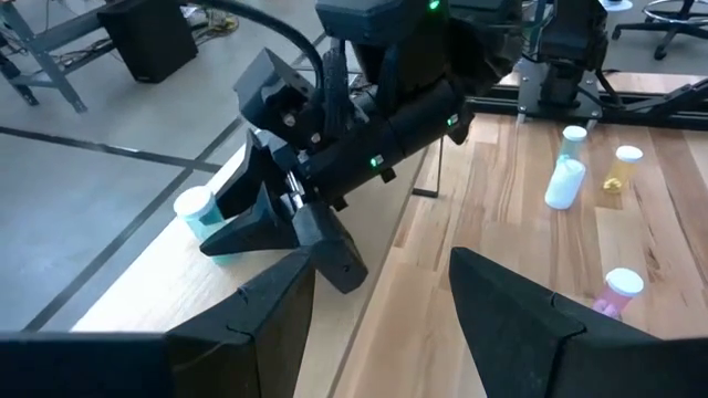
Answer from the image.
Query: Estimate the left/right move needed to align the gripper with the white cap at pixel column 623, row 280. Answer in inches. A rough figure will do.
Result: 9 to the right
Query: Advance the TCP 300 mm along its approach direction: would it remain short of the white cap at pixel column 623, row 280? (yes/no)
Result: no
